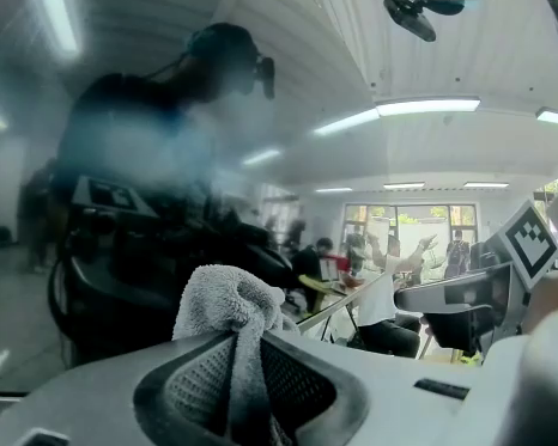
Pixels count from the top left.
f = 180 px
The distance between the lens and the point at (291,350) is 7.7 centimeters.
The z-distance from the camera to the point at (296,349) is 7.8 centimeters.
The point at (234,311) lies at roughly 9.2 centimeters from the camera.
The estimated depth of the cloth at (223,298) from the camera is 9.3 centimeters.
